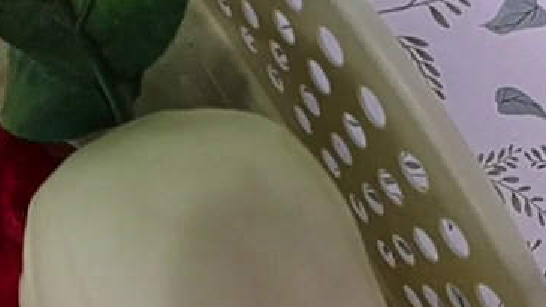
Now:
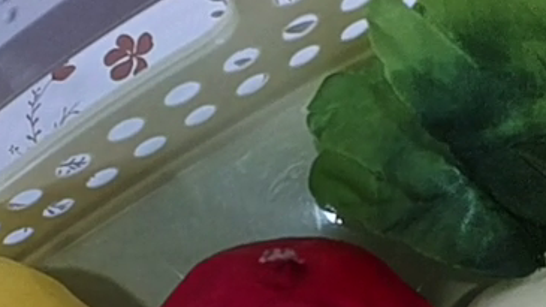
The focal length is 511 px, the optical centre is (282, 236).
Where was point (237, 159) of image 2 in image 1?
hidden
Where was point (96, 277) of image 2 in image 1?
out of view
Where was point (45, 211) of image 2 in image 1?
out of view
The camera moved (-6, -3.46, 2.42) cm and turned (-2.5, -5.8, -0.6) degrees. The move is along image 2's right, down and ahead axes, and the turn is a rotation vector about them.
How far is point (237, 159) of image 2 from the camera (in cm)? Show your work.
Same point in image 1: hidden, so can't triangulate
Depth by eye ≈ 13.9 cm
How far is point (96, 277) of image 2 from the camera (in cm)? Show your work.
Same point in image 1: out of view, so can't triangulate
Depth by eye ≈ 14.1 cm
